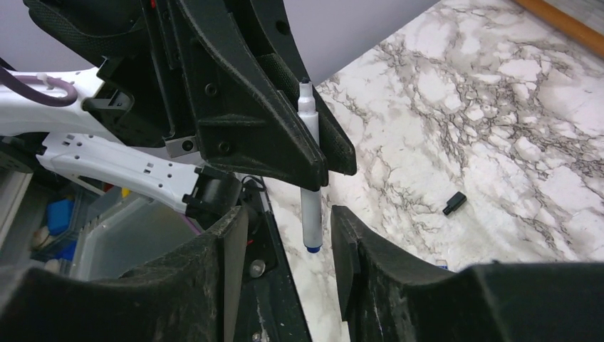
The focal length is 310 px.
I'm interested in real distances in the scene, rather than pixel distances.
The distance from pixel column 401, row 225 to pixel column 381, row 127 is 7.3 in.
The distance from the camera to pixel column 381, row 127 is 20.9 in.
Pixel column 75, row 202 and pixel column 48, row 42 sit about 90.2 in from each other.
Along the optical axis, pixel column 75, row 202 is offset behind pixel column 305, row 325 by 75.8 in.
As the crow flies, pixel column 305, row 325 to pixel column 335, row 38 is 22.1 in.
